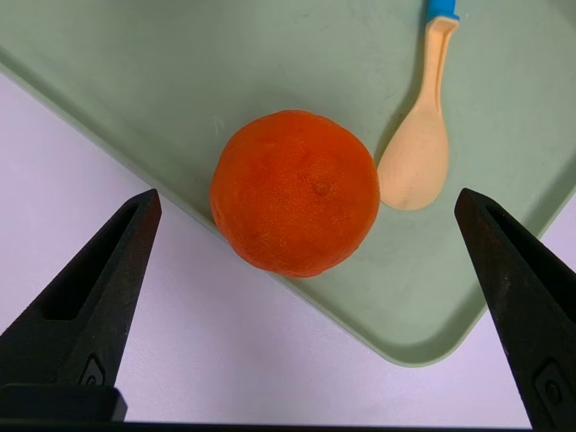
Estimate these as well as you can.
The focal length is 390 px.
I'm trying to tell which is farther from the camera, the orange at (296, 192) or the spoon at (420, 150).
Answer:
I think the spoon.
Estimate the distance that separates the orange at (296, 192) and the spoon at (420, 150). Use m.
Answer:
About 0.104 m.
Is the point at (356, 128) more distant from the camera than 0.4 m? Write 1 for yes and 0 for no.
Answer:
0
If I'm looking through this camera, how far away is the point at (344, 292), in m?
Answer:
The camera is 0.228 m from the point at (344, 292).
